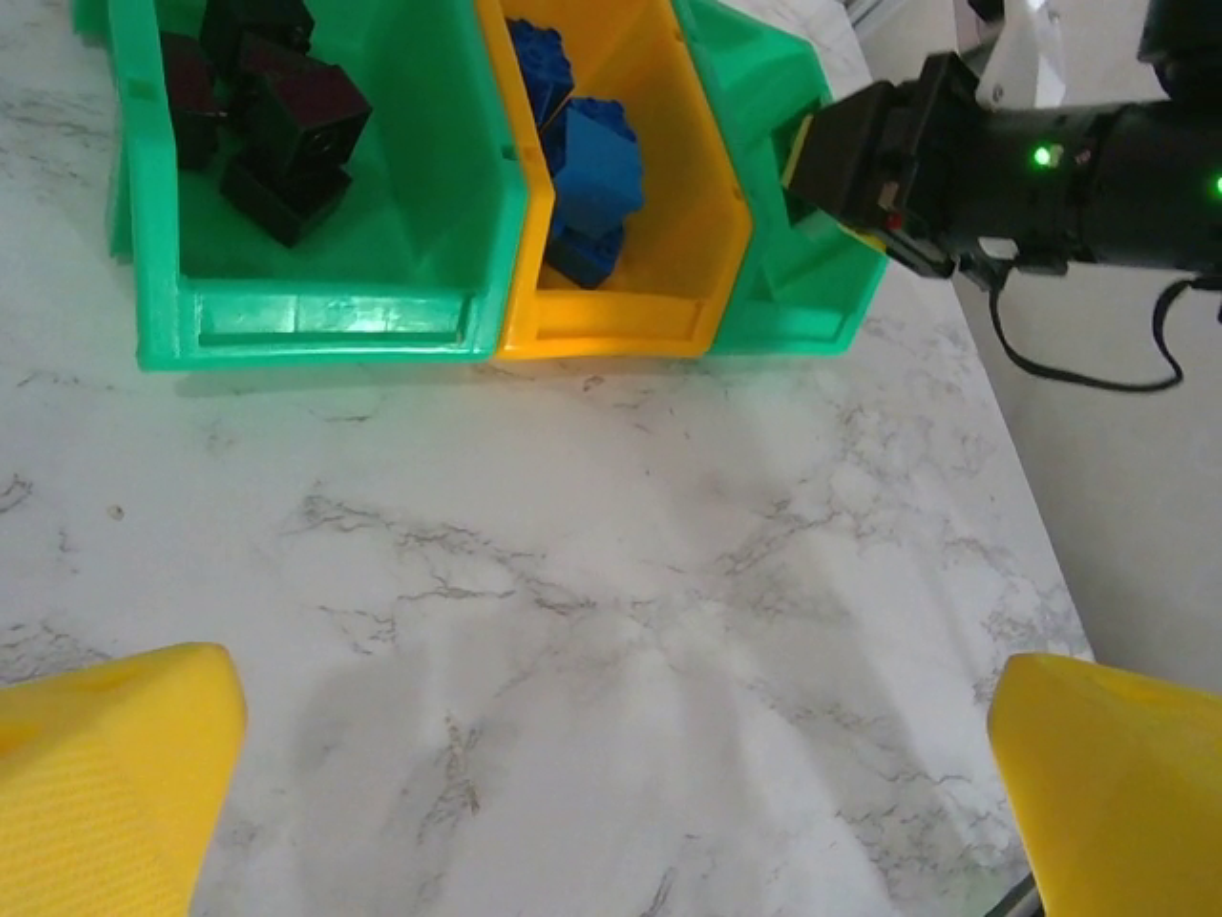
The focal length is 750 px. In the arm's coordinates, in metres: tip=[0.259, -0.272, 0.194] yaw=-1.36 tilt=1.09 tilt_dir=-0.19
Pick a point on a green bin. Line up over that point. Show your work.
Green bin: at (346, 304)
Going straight down, the gripper lands at: (266, 751)
Gap right in the image: about -0.013 m (as if seen from straight overhead; perspective puts the point's pixel right of the landing spot)
Gap up in the image: about 0.135 m
Image right, in the arm's axes = (cos(yaw), sin(yaw)) = (cos(-1.36), sin(-1.36)) = (0.209, -0.978)
Image up, in the arm's axes = (-sin(yaw), cos(yaw)) = (0.978, 0.209)
Move = gap right * image right + gap up * image up = -0.013 * (0.209, -0.978) + 0.135 * (0.978, 0.209) = (0.129, 0.041) m
Target = tip + move = (0.259, -0.272) + (0.129, 0.041) = (0.388, -0.231) m
Length of the move = sqrt(0.129^2 + 0.041^2) = 0.135 m
Already lined up (within 0.02 m)? 0.135 >= 0.02, so no
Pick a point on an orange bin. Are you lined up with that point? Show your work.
Orange bin: at (659, 306)
Going straight down, the gripper lands at: (266, 751)
Gap right in the image: about 0.118 m
Gap up in the image: about 0.189 m
Image right, in the arm's axes = (cos(yaw), sin(yaw)) = (cos(-1.36), sin(-1.36)) = (0.209, -0.978)
Image up, in the arm's axes = (-sin(yaw), cos(yaw)) = (0.978, 0.209)
Move = gap right * image right + gap up * image up = 0.118 * (0.209, -0.978) + 0.189 * (0.978, 0.209) = (0.210, -0.076) m
Target = tip + move = (0.259, -0.272) + (0.210, -0.076) = (0.469, -0.348) m
Length of the move = sqrt(0.210^2 + (-0.076)^2) = 0.223 m
Lined up (within 0.02 m)? 0.223 >= 0.02, so no
